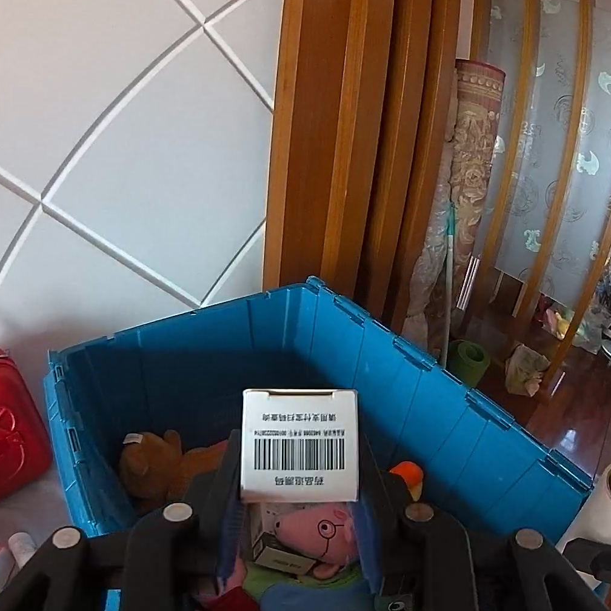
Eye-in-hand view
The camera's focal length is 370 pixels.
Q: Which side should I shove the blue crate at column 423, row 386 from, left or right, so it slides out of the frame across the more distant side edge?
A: right
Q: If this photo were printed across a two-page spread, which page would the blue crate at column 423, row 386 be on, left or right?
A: right
